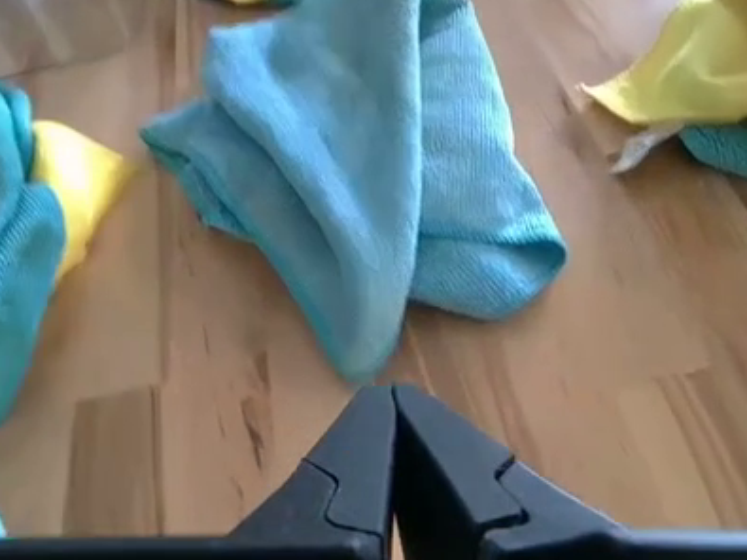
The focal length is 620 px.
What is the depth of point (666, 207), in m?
0.276
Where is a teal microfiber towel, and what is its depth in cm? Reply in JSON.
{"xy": [337, 157], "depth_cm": 25.6}
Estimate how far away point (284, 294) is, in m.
0.285
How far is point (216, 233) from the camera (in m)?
0.314
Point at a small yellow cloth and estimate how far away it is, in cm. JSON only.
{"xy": [740, 65], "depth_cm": 25.9}
